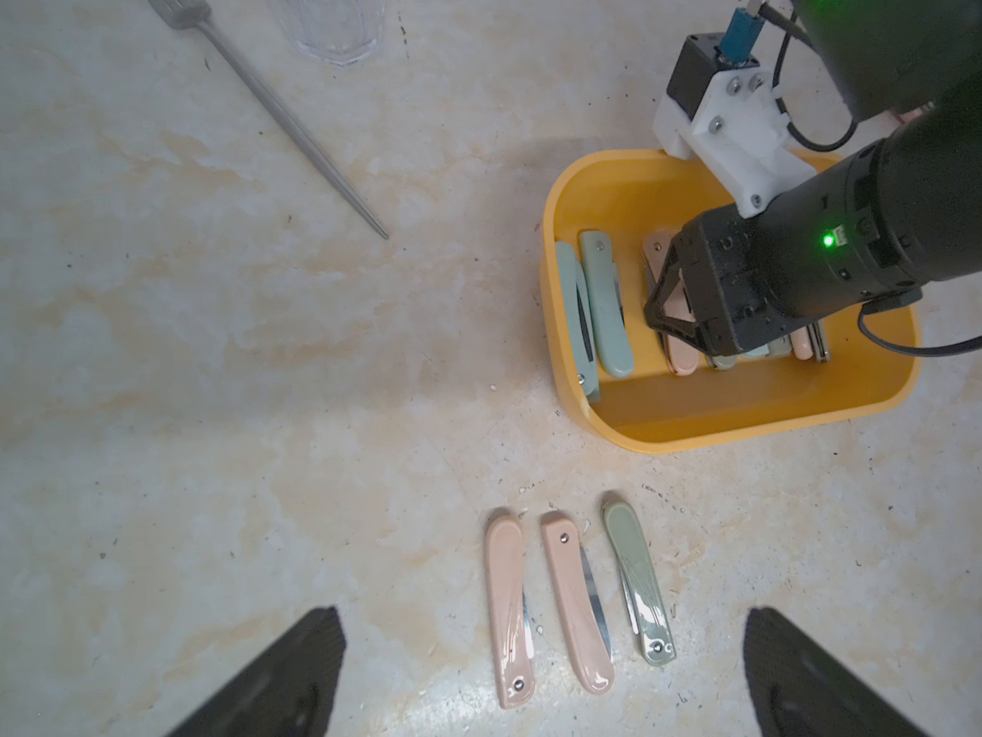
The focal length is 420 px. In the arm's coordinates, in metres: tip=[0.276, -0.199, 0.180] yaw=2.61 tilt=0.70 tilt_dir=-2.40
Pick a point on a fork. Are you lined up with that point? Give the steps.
Fork: pixel (177, 11)
Going straight down, the gripper lands at: (455, 515)
Error right in the image ≈ -0.180 m
Error up in the image ≈ 0.285 m
Image right, in the arm's axes = (cos(yaw), sin(yaw)) = (cos(2.61), sin(2.61)) = (-0.862, 0.507)
Image up, in the arm's axes = (-sin(yaw), cos(yaw)) = (-0.507, -0.862)
Move = error right · image right + error up · image up = -0.180 · (-0.862, 0.507) + 0.285 · (-0.507, -0.862) = (0.011, -0.337) m
Target = tip + move = (0.276, -0.199) + (0.011, -0.337) = (0.287, -0.536) m
Distance to move = √(0.011² + (-0.337)²) = 0.337 m
Lined up (within 0.02 m)? 0.337 ≥ 0.02, so no
